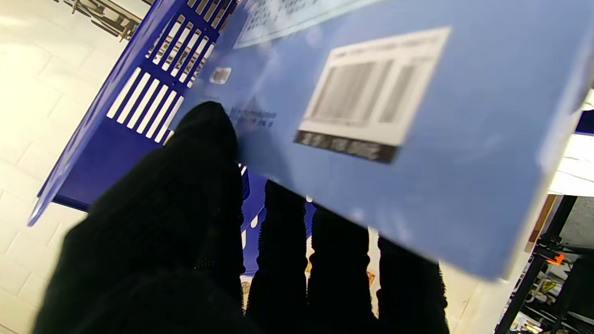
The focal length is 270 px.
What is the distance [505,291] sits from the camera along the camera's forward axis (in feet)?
1.917

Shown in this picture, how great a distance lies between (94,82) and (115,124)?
15.26 inches

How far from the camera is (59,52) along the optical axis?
487mm

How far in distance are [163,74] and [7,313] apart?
593 mm

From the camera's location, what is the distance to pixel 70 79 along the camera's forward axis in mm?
486

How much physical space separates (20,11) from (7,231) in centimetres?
41.3

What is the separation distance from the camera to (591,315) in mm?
2069

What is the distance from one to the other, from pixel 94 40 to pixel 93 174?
1.449 feet

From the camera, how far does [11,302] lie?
0.450 meters

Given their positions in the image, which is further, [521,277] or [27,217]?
[521,277]

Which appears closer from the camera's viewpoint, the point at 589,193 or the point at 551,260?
the point at 589,193

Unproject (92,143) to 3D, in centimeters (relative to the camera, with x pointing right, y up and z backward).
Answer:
(-16.0, 1.8, -20.1)

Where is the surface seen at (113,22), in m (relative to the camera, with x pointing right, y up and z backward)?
(-0.349, 0.275, -0.500)

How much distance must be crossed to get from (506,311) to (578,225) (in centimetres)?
213.5

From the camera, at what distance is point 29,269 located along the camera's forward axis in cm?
45.8

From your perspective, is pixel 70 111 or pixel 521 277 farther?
pixel 521 277

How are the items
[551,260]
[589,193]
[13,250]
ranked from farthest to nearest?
1. [551,260]
2. [13,250]
3. [589,193]

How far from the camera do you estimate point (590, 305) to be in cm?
211.2

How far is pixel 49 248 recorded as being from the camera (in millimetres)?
465

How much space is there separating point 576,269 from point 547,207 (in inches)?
111.42

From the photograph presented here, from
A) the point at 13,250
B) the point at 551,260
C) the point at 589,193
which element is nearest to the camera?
the point at 589,193

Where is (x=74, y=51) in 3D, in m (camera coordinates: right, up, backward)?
(-0.421, 0.218, -0.490)

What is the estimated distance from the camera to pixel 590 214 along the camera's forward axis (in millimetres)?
1768
